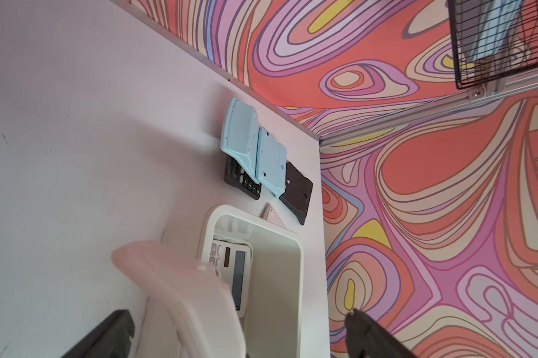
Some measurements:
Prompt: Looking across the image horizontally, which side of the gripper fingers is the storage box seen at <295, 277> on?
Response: right

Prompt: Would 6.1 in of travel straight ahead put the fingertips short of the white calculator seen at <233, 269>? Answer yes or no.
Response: yes

